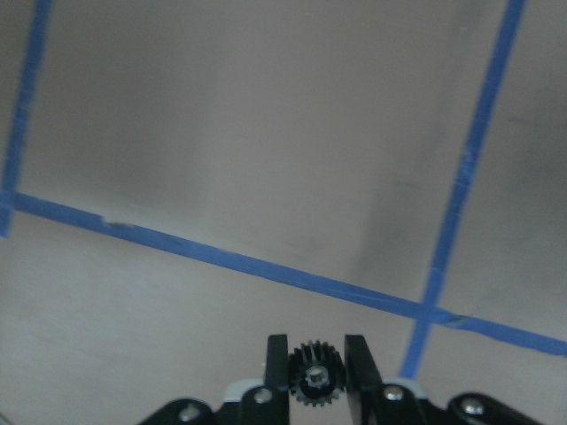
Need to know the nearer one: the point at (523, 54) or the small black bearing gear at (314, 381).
The small black bearing gear at (314, 381).
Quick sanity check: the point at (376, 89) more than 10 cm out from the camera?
Yep.
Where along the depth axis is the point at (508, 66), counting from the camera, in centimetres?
Approximately 22.6 cm.
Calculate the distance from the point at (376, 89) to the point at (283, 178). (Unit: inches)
Approximately 2.8 in.
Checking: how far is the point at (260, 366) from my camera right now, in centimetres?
Approximately 24.4 cm.
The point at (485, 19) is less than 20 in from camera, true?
Yep.
